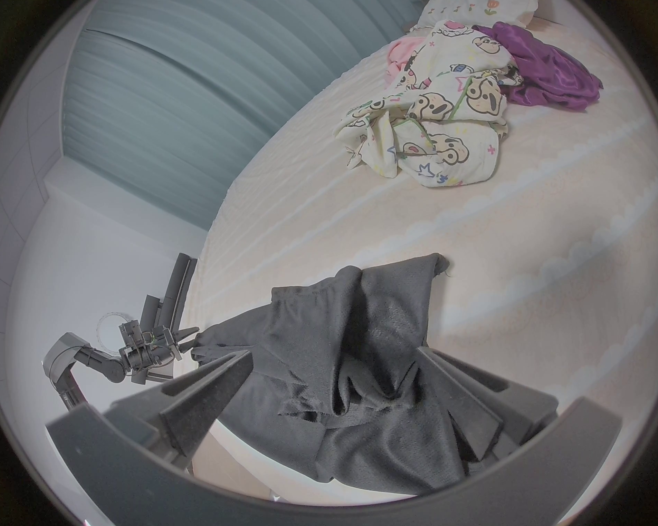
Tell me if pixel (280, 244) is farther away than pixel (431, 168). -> yes
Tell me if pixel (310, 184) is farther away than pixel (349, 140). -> yes
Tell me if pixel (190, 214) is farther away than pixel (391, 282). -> yes
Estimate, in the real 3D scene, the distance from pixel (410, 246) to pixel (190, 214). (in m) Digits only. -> 2.633
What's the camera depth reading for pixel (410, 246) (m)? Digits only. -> 0.153
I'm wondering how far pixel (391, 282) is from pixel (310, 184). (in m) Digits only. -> 0.264
